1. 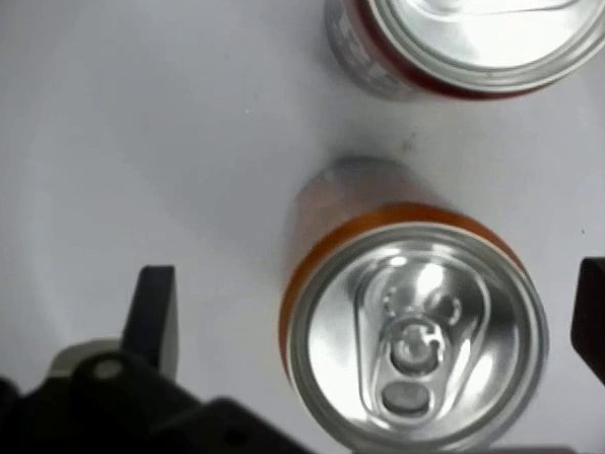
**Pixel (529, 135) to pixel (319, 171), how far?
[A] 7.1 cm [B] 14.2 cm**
[A]

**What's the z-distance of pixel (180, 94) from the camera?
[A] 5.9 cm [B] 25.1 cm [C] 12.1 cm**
[B]

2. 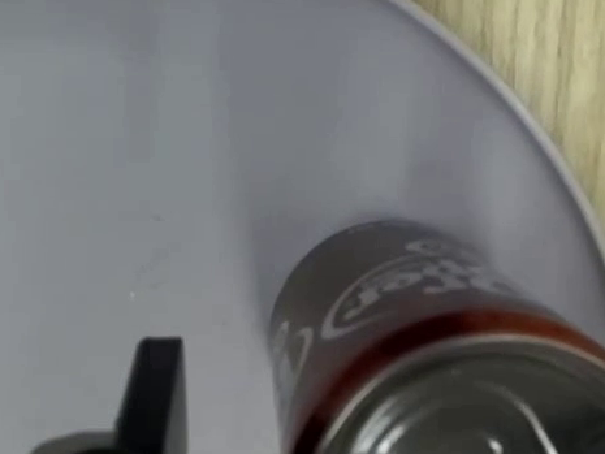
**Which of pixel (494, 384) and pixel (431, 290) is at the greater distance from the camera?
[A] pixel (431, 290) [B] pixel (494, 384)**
[A]

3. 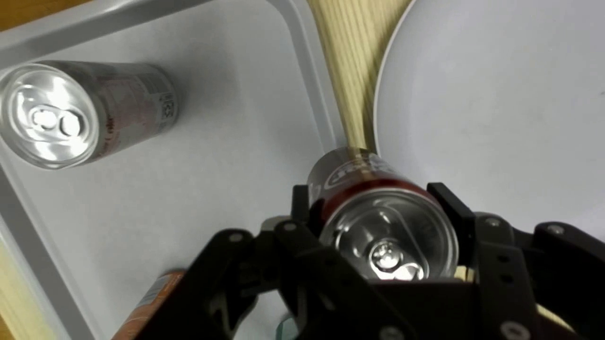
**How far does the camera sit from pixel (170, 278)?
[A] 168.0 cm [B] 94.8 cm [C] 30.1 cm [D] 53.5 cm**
[C]

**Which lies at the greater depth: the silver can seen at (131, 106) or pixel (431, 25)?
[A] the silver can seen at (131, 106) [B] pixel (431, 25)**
[B]

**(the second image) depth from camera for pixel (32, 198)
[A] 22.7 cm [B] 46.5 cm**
[A]

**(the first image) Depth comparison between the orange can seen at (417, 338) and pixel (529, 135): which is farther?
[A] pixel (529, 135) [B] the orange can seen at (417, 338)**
[A]

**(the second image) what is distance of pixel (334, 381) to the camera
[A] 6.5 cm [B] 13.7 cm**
[B]

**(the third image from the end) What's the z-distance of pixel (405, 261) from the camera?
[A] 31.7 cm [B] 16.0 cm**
[B]

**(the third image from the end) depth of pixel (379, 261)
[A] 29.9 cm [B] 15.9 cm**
[B]

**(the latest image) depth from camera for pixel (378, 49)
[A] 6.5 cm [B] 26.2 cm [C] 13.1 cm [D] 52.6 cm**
[B]

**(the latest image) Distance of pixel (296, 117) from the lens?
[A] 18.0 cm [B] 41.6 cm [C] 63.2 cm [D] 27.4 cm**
[D]

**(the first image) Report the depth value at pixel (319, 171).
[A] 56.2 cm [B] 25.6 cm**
[B]

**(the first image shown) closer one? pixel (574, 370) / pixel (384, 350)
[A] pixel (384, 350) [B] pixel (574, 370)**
[A]

